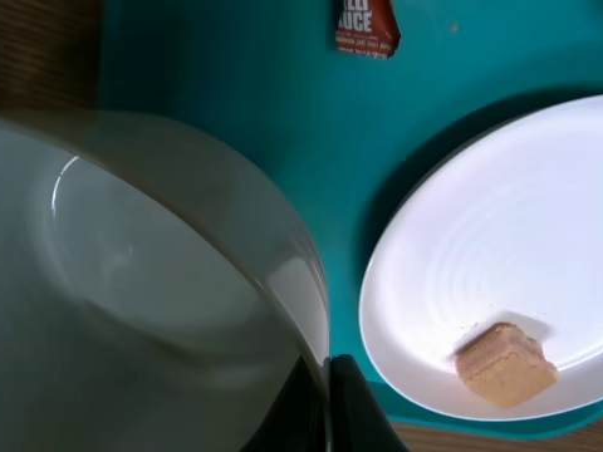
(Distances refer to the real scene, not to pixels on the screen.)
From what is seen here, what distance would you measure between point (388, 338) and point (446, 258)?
0.054 metres

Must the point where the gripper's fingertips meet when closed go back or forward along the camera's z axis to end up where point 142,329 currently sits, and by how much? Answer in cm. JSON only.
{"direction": "forward", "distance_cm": 4.7}

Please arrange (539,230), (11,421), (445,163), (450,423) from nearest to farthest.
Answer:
(11,421) < (445,163) < (539,230) < (450,423)

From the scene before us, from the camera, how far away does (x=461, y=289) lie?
0.202 meters

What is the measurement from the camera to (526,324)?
0.215m

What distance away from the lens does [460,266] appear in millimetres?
195

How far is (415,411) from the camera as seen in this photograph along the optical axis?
239 mm

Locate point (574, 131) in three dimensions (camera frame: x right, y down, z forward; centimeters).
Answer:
(11.1, -3.9, 15.9)

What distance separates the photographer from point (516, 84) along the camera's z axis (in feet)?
0.504

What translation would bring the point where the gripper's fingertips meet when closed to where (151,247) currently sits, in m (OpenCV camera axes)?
(-0.053, -0.027, 0.040)

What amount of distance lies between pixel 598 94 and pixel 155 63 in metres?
0.172

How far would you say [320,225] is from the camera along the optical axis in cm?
18.5

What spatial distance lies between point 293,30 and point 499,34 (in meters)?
0.075

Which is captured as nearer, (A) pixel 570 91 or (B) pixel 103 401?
(B) pixel 103 401

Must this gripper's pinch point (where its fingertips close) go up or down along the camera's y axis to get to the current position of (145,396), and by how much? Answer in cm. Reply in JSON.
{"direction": "down", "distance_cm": 2.0}

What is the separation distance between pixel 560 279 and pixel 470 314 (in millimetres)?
49

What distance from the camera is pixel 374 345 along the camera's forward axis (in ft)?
0.667

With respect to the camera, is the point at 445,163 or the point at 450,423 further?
the point at 450,423

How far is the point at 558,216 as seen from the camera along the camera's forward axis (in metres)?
0.181

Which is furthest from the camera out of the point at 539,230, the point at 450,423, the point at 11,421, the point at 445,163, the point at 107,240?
the point at 450,423

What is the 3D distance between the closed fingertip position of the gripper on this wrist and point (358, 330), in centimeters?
12.8

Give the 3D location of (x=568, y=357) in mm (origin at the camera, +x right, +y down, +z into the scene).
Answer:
(157, 77, 228)

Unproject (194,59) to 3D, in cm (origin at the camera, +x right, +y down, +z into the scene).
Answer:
(-3.9, -6.1, 15.1)

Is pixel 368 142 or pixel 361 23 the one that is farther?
pixel 368 142

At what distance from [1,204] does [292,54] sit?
0.103 metres

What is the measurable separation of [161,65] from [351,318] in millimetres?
146

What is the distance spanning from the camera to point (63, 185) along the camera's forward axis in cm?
13.1
